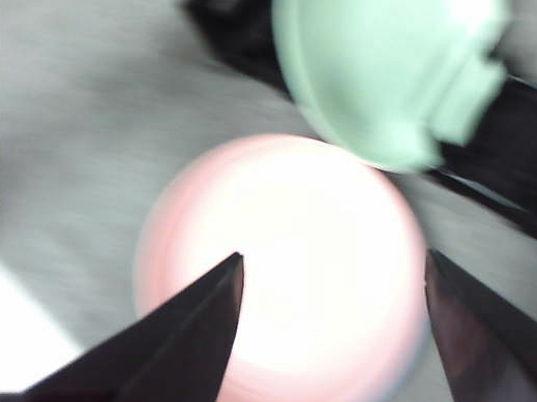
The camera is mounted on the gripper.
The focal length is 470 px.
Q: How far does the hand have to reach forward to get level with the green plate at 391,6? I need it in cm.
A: 26.6 centimetres.
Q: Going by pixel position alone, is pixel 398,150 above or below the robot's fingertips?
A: Above.
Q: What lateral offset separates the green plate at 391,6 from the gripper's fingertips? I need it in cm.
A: 4.5 centimetres to the right.
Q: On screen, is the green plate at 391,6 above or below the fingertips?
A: Above.
